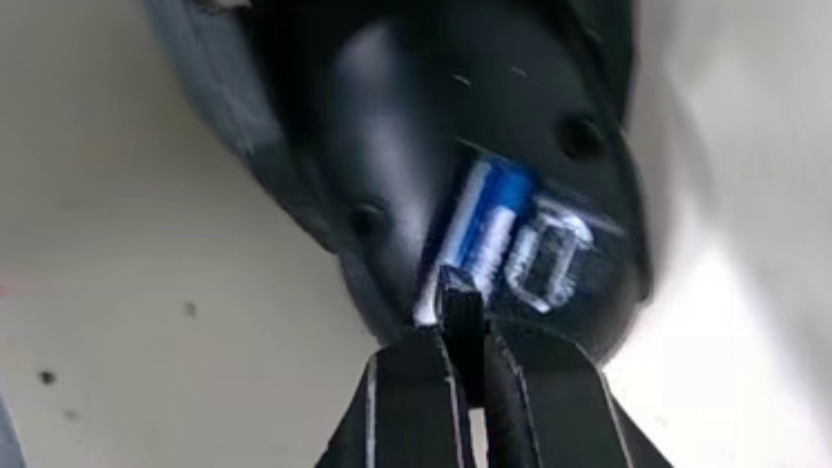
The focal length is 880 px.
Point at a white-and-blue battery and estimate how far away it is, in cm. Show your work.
Location: (498, 190)
Opposite edges: (447, 236), (505, 260)
Size in the image = sqrt((505 - 447)^2 + (260 - 236)^2) = 63 px
Physical size ≈ 1.1 cm
Distance from the camera = focal length * physical size / size in the image = 880 * 1.1 / 63 = 15.4 cm
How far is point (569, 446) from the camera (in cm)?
7.1
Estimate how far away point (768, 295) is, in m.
0.168
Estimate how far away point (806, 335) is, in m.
0.166
